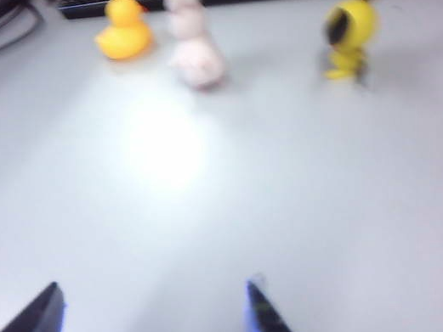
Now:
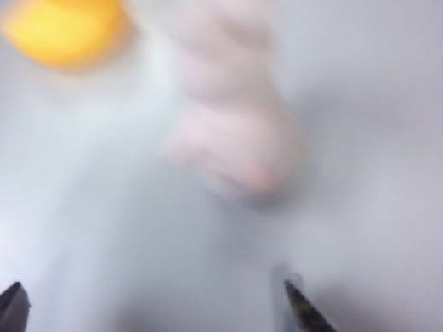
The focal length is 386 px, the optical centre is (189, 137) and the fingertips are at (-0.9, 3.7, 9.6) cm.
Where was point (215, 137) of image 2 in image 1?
[189, 53]
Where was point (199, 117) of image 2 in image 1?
[183, 46]
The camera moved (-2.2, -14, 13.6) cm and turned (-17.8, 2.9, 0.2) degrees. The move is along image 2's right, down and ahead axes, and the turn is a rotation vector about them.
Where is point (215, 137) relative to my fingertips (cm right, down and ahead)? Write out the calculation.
Match in image 1: (189, 53)
Lens distortion: small
Without the rotation = (189, 53) rotated by (17.8, -2.9, -0.2) degrees = (167, -87)
Disparity in y = -87 - 137 = -224 px
Pixels from centre = -87 - 137 = -224 px
Depth = (focal length × move down - pixels from centre × move ahead) / disparity = (386 × (-14) - (-224) × 13.6) / (-224) = (-5404 - (-3046.4)) / (-224) = -2357.6 / (-224) = 10.5 cm
Right of the camera = (x - centre x) × depth / focal length = (215 - 189) × 10.5 / 386 = 0.7 cm
Down from the camera = (y - centre y) × depth / focal length = (137 - 137) × 10.5 / 386 = 0.0 cm
From the fingertips = (right, down, depth) - fingertips = (0.7, 0.0, 10.5) - (-0.9, 3.7, 9.6) = (1.6, -3.7, 0.9) cm
If I closed now, would that point be between the fingertips? no
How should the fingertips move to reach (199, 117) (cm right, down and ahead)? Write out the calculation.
Match in image 1: (183, 46)
Lens distortion: small
Without the rotation = (183, 46) rotated by (17.8, -2.9, -0.2) degrees = (161, -96)
Disparity in y = -96 - 117 = -213 px
Pixels from centre = -96 - 137 = -233 px
Depth = (focal length × move down - pixels from centre × move ahead) / disparity = (386 × (-14) - (-233) × 13.6) / (-213) = (-5404 - (-3168.8)) / (-213) = -2235.2 / (-213) = 10.5 cm
Right of the camera = (x - centre x) × depth / focal length = (199 - 189) × 10.5 / 386 = 0.3 cm
Down from the camera = (y - centre y) × depth / focal length = (117 - 137) × 10.5 / 386 = -0.5 cm
From the fingertips = (right, down, depth) - fingertips = (0.3, -0.5, 10.5) - (-0.9, 3.7, 9.6) = (1.2, -4.2, 0.9) cm
If I closed now, would that point be between the fingertips? no
